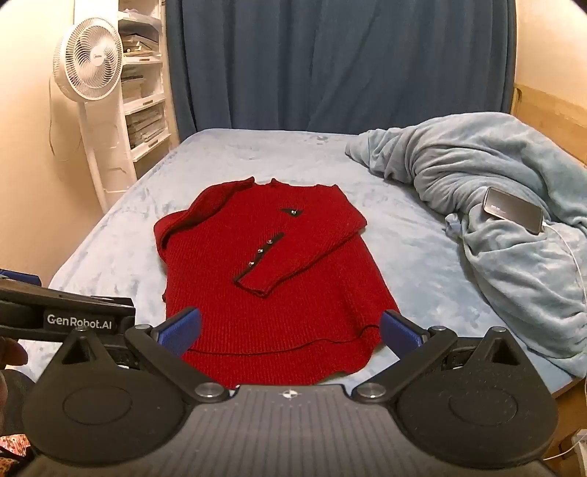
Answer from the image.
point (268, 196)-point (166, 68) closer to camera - Point (268, 196)
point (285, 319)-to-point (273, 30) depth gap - 25.1 in
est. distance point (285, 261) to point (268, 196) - 11.0 in
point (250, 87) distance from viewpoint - 51.0 in
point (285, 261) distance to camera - 21.9 in
